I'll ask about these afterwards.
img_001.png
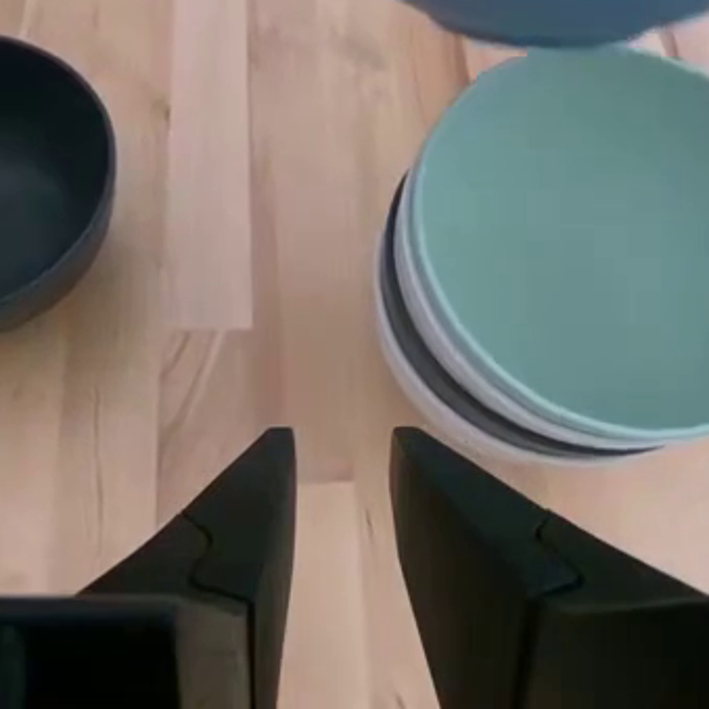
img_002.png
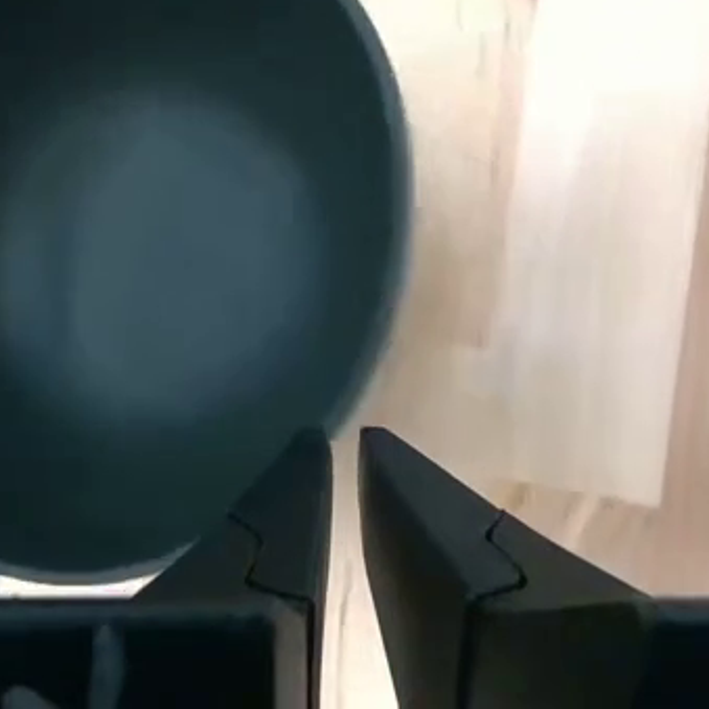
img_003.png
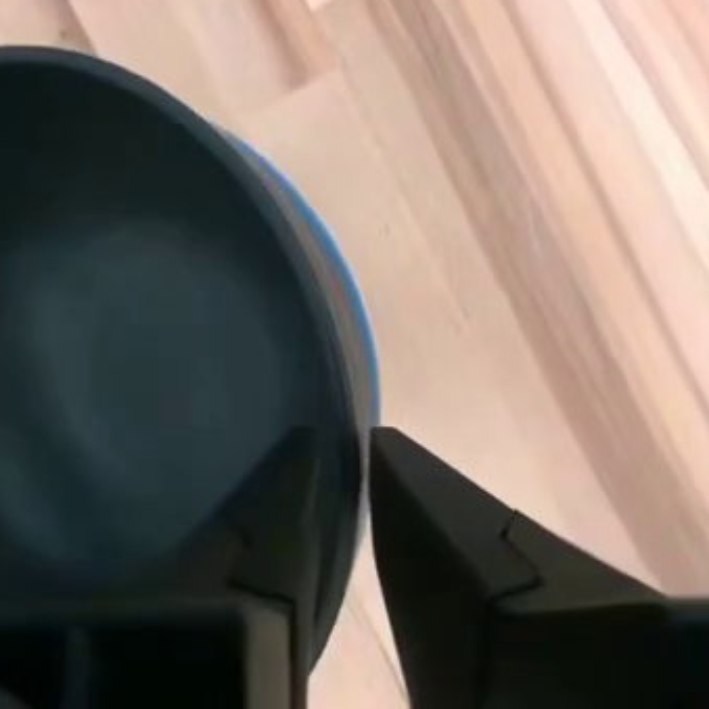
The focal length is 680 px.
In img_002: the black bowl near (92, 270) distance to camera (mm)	199
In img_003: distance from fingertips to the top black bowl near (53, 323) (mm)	103
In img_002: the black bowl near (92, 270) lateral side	left
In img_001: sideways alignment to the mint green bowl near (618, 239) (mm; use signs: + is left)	-124
